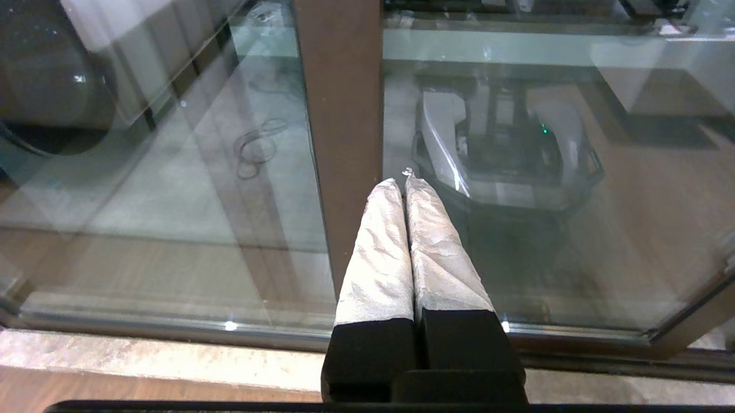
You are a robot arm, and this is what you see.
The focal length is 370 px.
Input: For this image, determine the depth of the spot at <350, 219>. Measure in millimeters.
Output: The depth is 286 mm.
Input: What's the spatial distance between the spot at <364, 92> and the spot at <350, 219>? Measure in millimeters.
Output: Just about 109 mm.
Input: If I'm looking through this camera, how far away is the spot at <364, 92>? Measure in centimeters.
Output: It's about 20.3 cm away.
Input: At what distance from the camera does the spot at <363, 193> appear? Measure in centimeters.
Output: Roughly 26.3 cm.
